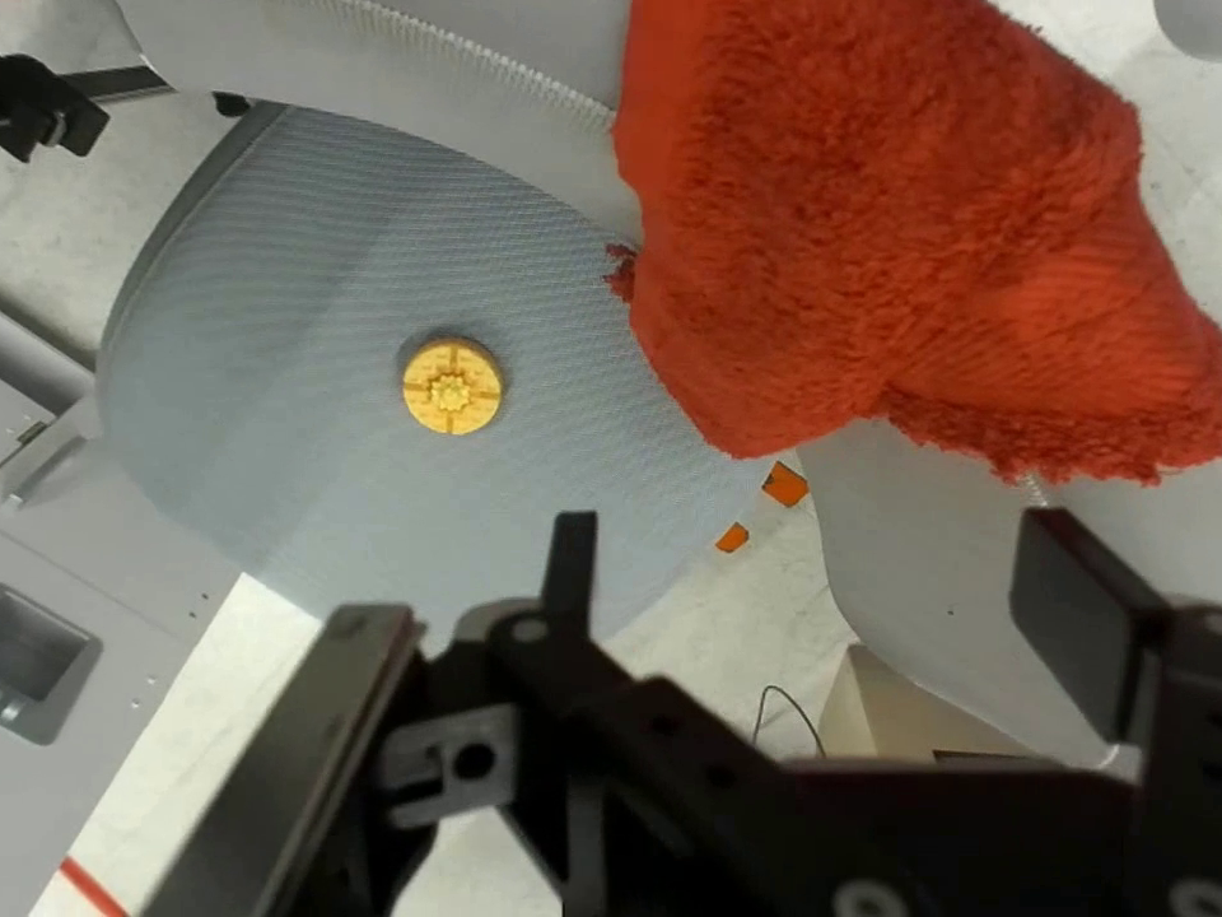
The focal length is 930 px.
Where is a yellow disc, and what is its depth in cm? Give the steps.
Pixel: (452, 373)
Opposite edges: (402, 387), (502, 387)
Apparent size = 502 - 402 = 100 px
True size ≈ 7.2 cm
Distance = focal length × true size / apparent size = 930 × 7.2 / 100 = 67.0 cm
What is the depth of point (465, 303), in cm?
66.5
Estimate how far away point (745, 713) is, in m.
1.434
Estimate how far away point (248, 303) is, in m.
0.665
